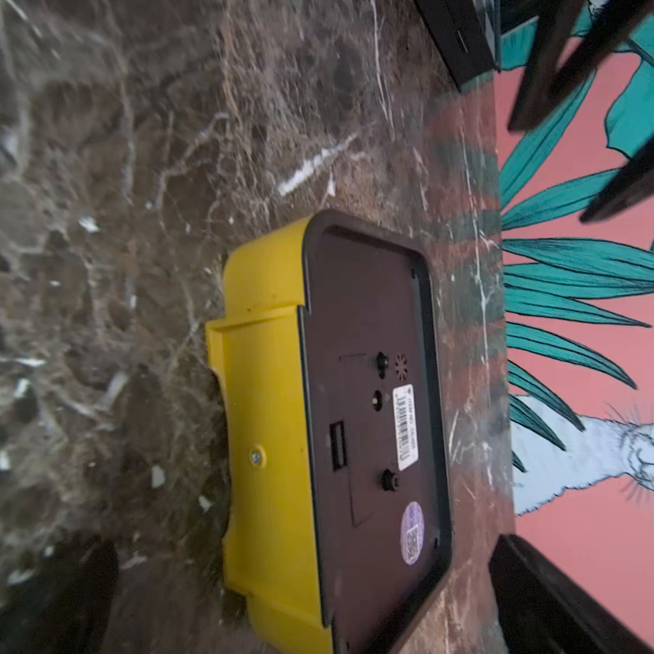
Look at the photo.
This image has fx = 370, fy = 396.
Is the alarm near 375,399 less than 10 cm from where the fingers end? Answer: Yes.
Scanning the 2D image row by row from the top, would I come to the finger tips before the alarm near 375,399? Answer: No.
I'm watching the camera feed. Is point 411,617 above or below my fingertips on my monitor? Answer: Below.
